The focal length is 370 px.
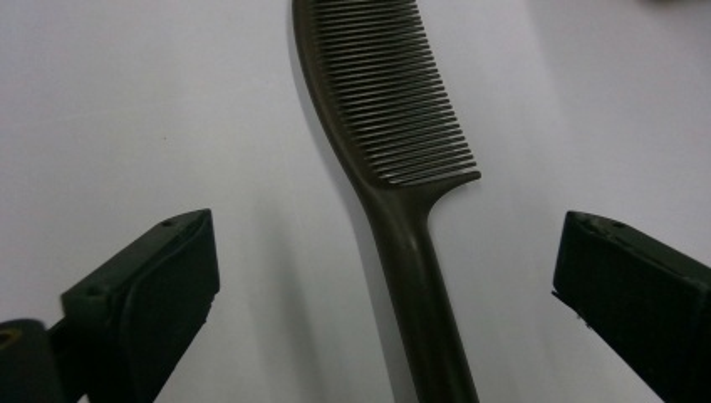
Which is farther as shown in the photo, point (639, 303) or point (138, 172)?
point (138, 172)

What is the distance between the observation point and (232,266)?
12.7 centimetres

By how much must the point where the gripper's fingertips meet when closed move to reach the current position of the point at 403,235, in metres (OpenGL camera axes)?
(0.007, -0.005, -0.008)

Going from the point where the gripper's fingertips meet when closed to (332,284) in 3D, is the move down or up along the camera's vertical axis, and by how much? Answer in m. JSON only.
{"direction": "down", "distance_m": 0.023}

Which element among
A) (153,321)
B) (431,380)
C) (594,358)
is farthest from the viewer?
(594,358)

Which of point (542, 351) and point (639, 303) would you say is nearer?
point (639, 303)

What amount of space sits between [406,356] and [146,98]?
0.13m

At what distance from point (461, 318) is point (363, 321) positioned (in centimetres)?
3.6

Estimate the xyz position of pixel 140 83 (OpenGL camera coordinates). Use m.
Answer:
(-0.080, 0.044, -0.134)

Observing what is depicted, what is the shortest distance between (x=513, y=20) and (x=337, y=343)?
0.487ft

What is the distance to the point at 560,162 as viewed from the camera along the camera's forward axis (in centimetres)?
14.5

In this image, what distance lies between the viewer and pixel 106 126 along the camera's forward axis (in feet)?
0.43

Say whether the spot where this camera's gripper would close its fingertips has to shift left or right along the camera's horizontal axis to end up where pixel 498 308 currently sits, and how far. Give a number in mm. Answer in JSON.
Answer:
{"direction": "right", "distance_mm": 44}

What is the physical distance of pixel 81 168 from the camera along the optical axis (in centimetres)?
12.7

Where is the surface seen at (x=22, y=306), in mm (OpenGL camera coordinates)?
(-109, -35, -119)

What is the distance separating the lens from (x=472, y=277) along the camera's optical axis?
0.13m

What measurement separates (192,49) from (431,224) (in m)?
0.11

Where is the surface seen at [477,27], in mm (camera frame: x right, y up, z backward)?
(51, 73, -152)

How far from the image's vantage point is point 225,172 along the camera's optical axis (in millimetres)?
132

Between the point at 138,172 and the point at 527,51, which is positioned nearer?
the point at 138,172

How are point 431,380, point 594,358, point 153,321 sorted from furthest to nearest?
point 594,358
point 431,380
point 153,321

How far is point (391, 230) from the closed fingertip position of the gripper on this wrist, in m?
0.01

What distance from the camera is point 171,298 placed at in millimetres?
68

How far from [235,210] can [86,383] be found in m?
0.08

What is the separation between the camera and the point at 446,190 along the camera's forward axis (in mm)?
131

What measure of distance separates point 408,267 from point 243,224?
0.195 ft

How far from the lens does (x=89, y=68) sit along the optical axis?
5.25 inches
